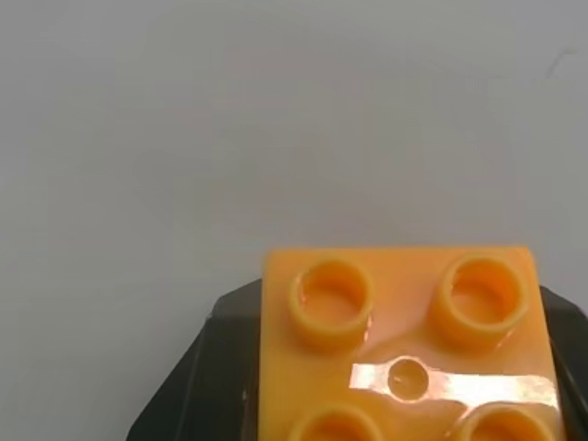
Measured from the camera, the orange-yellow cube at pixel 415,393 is 6.6 cm away.
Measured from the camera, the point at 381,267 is 7.3 cm away.
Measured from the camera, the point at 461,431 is 6.2 cm away.
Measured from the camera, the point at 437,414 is 6.5 cm away.
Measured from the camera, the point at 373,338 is 7.0 cm away.
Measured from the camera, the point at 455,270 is 7.0 cm away.
